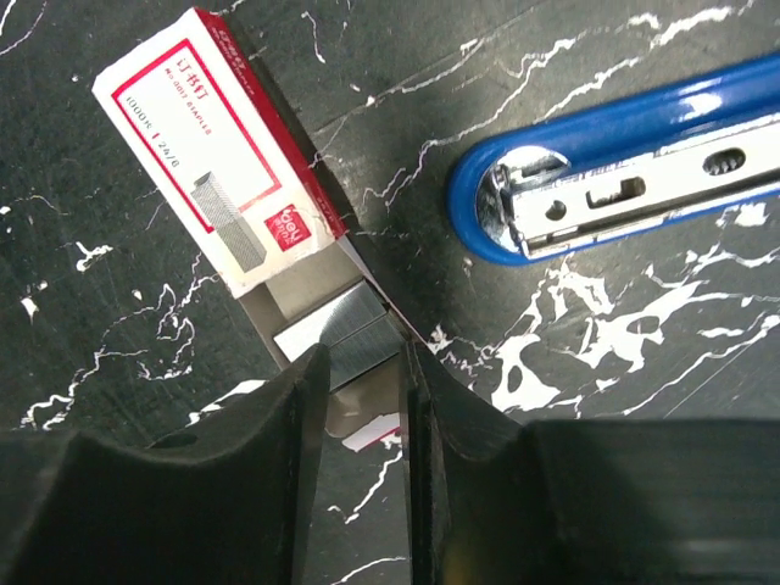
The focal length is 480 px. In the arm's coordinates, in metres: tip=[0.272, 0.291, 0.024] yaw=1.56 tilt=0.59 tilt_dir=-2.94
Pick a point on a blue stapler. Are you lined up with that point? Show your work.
Blue stapler: pixel (653, 159)
Where the gripper would land: (365, 348)
Gap right in the image ≈ 0.068 m
Gap up in the image ≈ 0.059 m
Image right, in the arm's axes = (cos(yaw), sin(yaw)) = (cos(1.56), sin(1.56)) = (0.011, 1.000)
Image up, in the arm's axes = (-sin(yaw), cos(yaw)) = (-1.000, 0.011)
Move = gap right * image right + gap up * image up = 0.068 * (0.011, 1.000) + 0.059 * (-1.000, 0.011) = (-0.058, 0.069) m
Goal = tip + move = (0.272, 0.291) + (-0.058, 0.069) = (0.214, 0.360) m
Length of the move = sqrt((-0.058)^2 + 0.069^2) = 0.090 m
Lined up (within 0.02 m)? 0.090 >= 0.02, so no
